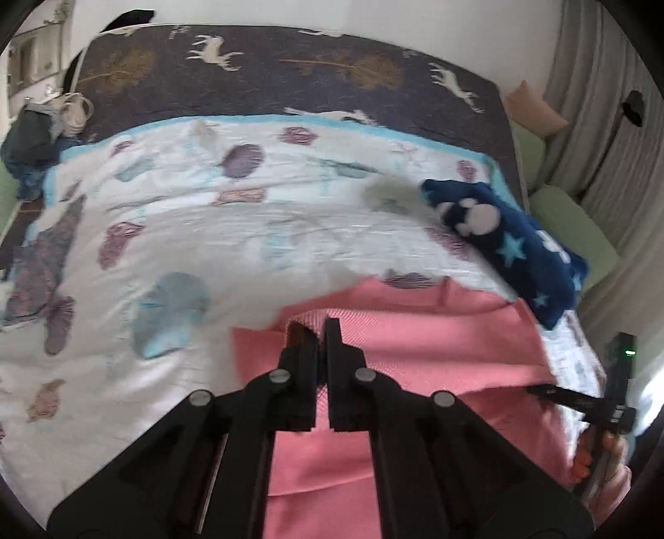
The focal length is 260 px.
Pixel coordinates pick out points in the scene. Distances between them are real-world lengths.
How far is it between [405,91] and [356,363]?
0.965m

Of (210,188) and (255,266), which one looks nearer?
(255,266)

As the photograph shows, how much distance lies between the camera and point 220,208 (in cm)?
39.9

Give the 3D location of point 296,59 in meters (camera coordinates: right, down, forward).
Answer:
(-0.093, -0.712, 0.684)

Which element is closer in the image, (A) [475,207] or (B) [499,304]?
(B) [499,304]

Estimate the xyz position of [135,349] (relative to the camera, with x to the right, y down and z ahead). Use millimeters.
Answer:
(-193, 90, 199)

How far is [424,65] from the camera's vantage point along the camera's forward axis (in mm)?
756

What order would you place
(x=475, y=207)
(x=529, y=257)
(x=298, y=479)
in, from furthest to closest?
(x=475, y=207) > (x=529, y=257) > (x=298, y=479)

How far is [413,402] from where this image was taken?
0.217 ft

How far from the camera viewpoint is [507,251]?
33.5cm

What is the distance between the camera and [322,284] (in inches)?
11.43

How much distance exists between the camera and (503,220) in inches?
13.72

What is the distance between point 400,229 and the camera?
412mm

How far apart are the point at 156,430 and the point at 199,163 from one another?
597mm

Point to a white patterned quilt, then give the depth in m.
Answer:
[208,232], 0.326 m

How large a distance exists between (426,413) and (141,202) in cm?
53.6

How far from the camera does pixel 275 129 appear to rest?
0.588 metres

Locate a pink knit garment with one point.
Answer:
(418, 353)

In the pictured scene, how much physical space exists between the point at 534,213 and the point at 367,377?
1.271 meters
